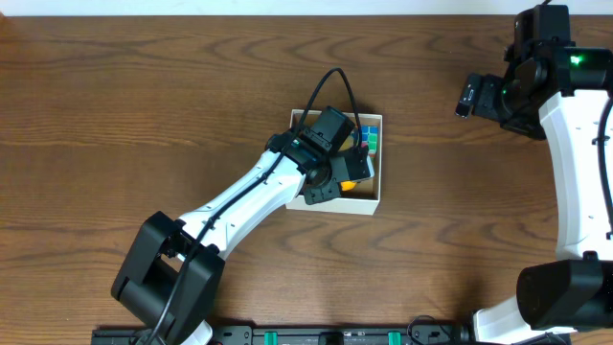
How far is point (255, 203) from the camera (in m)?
0.505
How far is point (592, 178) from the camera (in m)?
0.434
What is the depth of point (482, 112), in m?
0.654
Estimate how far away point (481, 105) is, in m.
0.655
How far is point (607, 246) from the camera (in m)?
0.412
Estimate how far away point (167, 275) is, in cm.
47.3
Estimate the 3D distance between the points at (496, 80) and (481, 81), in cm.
2.6
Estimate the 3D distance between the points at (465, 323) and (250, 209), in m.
0.447
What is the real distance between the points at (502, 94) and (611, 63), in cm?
15.9
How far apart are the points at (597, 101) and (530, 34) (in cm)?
14.2
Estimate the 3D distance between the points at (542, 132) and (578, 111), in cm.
22.6
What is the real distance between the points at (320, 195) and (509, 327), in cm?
34.7
